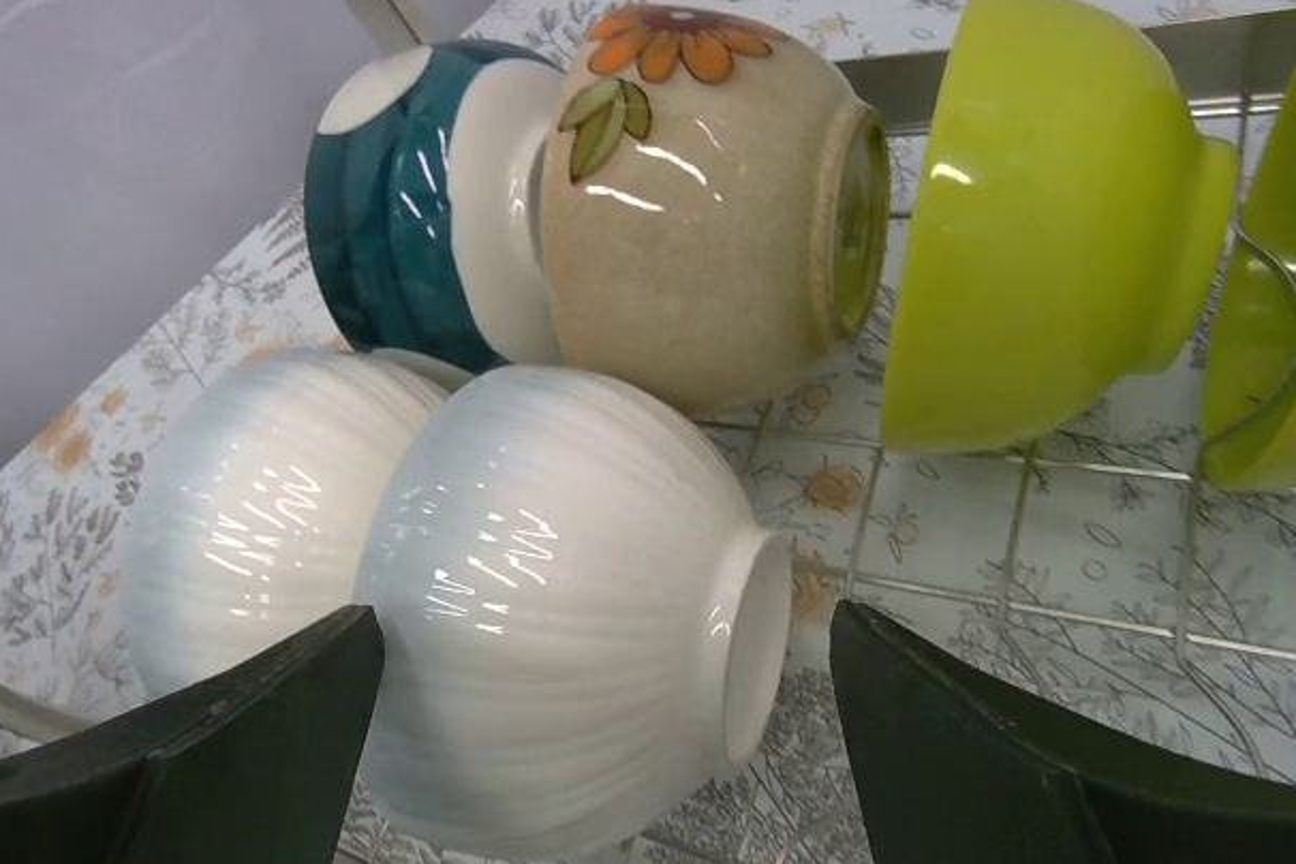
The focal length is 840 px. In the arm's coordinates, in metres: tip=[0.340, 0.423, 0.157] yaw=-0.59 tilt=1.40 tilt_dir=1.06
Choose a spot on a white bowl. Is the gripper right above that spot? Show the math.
White bowl: at (548, 572)
Spot straight below the gripper: (613, 631)
Offset right in the picture ≈ -0.008 m
Offset up in the picture ≈ 0.009 m
Picture right, in the arm's axes = (cos(yaw), sin(yaw)) = (cos(-0.59), sin(-0.59)) = (0.831, -0.556)
Picture up, in the arm's axes = (-sin(yaw), cos(yaw)) = (0.556, 0.831)
Move = offset right × picture right + offset up × picture up = -0.008 × (0.831, -0.556) + 0.009 × (0.556, 0.831) = (-0.002, 0.012) m
Target = tip + move = (0.340, 0.423) + (-0.002, 0.012) = (0.338, 0.435) m
Distance to move = √((-0.002)² + 0.012²) = 0.012 m
Lined up (within 0.02 m)? 0.012 < 0.02, so yes
